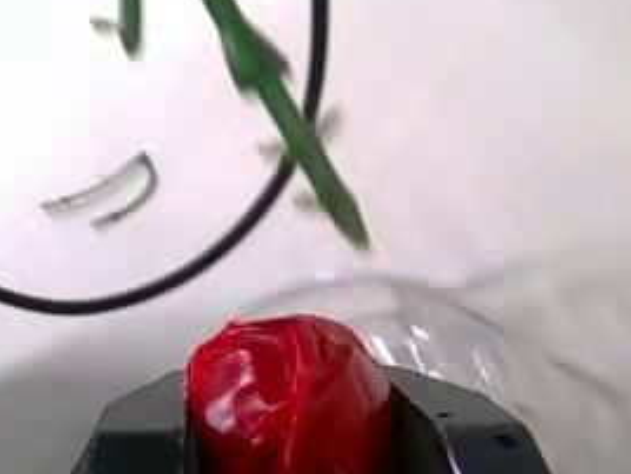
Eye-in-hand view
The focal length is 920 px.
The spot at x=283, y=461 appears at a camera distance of 75 mm.
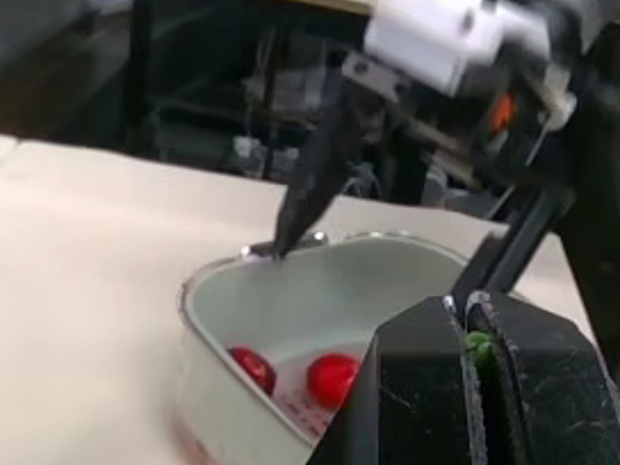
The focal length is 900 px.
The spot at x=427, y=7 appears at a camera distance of 306 mm.
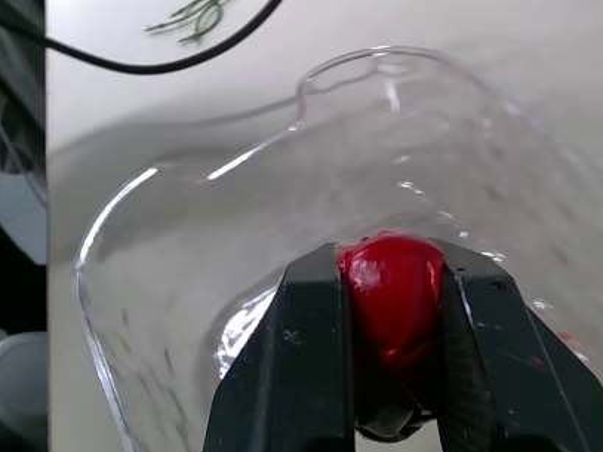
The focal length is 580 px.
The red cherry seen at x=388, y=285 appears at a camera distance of 76 mm.
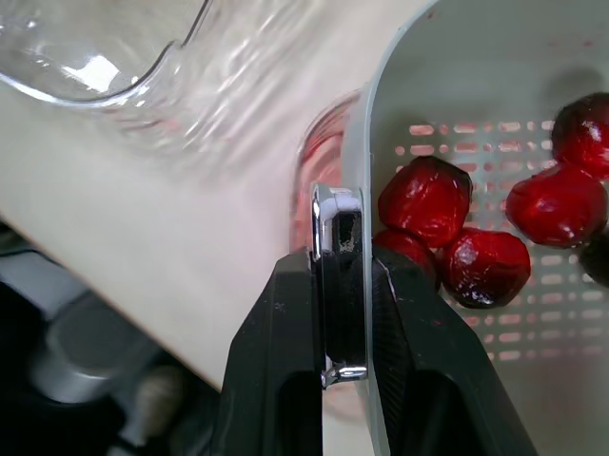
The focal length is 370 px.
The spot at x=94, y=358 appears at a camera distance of 333 mm.
